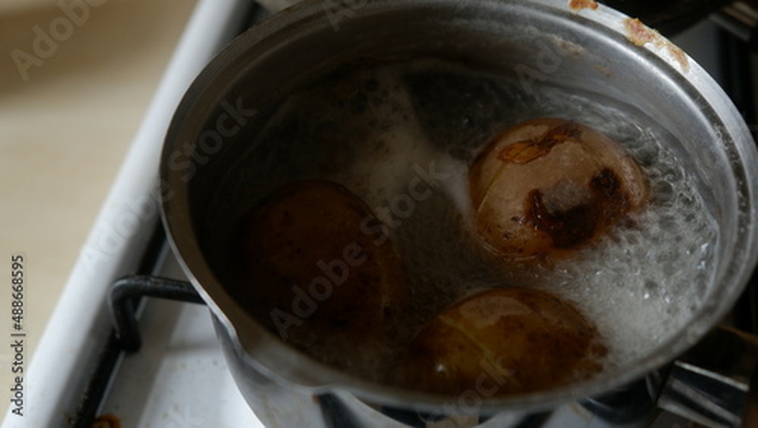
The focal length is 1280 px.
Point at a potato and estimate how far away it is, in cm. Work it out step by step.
Pixel: (504, 346)
Endpoints: (405, 357), (599, 336)
Size in pixels = √((599 − 405)² + (357 − 336)²) = 195 px
Real size ≈ 6.5 cm
Distance from the camera = focal length × real size / size in pixels = 1280 × 6.5 / 195 = 42.7 cm
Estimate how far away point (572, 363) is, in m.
0.424
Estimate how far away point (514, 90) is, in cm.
51.6
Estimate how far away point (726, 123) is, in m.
0.442
